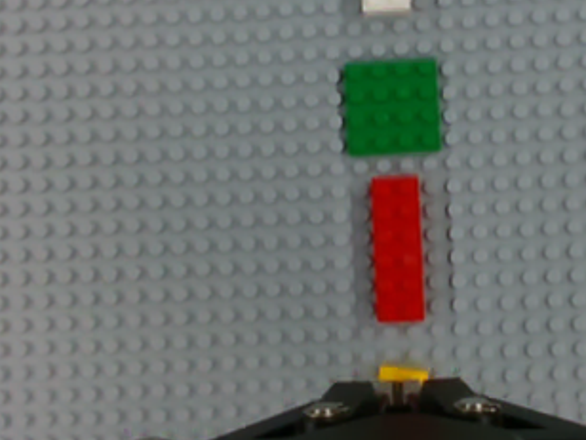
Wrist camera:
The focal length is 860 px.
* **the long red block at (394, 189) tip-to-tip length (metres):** 0.05
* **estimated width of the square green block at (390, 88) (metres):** 0.03
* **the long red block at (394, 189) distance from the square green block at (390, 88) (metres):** 0.03
